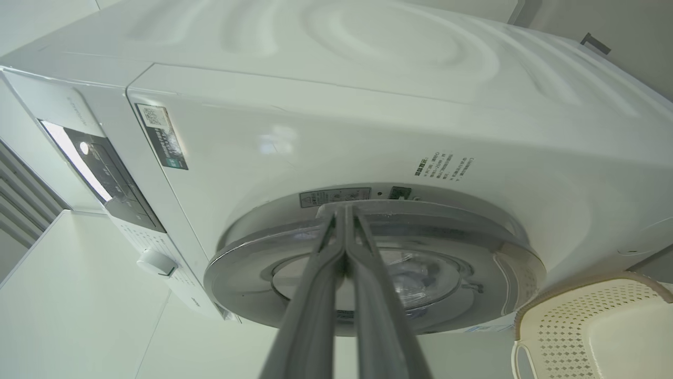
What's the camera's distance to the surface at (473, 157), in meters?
0.188
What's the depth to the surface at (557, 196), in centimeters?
21.0
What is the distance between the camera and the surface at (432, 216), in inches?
7.1
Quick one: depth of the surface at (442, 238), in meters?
0.184
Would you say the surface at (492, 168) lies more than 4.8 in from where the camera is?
yes
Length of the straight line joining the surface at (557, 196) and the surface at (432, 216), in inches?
4.8
